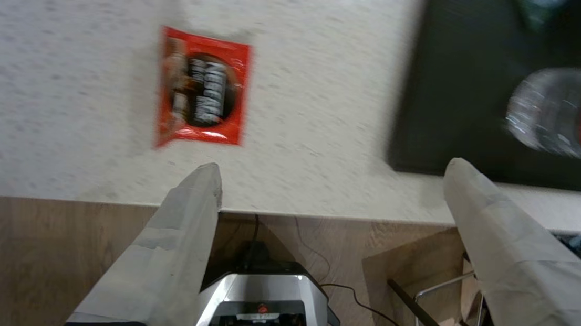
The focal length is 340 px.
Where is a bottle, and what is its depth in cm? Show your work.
Location: (573, 104)
Edges: (572, 68), (572, 156)
Span in the image = 156 − 68 = 88 px
True span ≈ 6.5 cm
Depth = focal length × true span / span in the image = 340 × 6.5 / 88 = 25.1 cm
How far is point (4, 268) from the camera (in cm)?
100.1
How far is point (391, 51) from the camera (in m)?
0.255
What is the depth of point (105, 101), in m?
0.206
